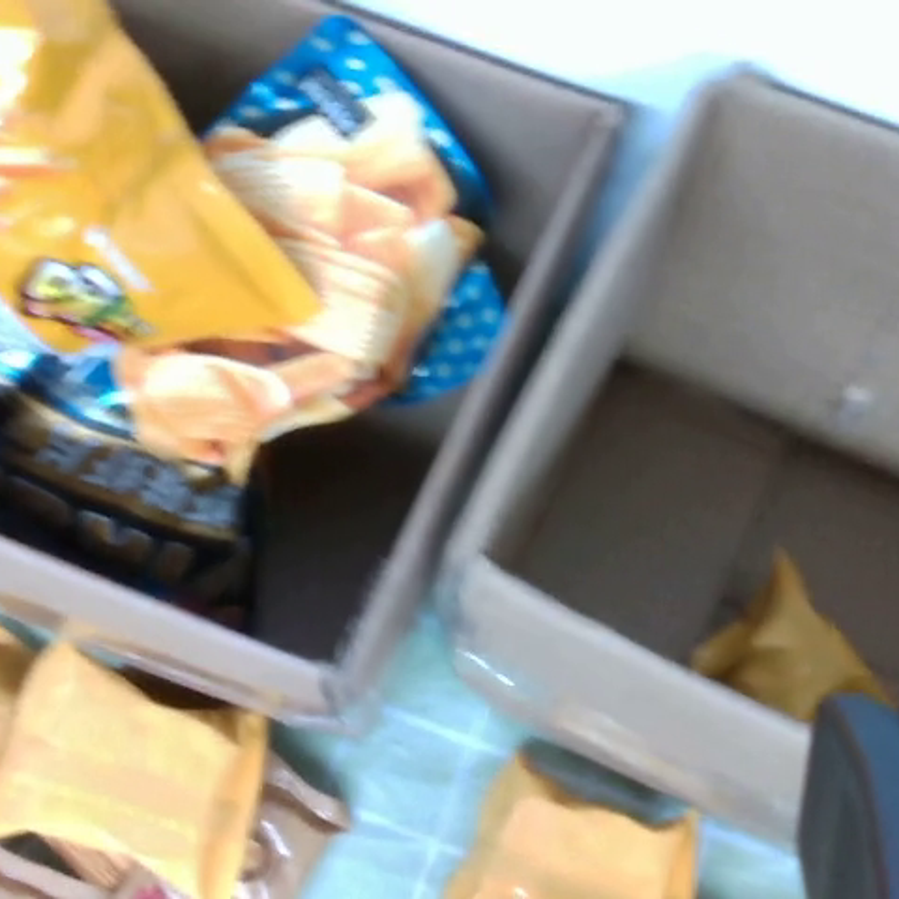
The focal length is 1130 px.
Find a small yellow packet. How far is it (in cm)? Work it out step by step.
Pixel: (545, 843)
Opposite edges: (480, 826), (697, 826)
Span in pixels = 697 − 480 = 217 px
Physical span ≈ 7.9 cm
Depth = focal length × physical span ÷ span in pixels = 1130 × 7.9 ÷ 217 = 41.1 cm
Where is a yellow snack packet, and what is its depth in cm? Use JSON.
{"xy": [783, 654], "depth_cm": 43.9}
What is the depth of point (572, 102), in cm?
37.5
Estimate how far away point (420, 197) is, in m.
0.374
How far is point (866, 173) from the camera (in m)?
0.337
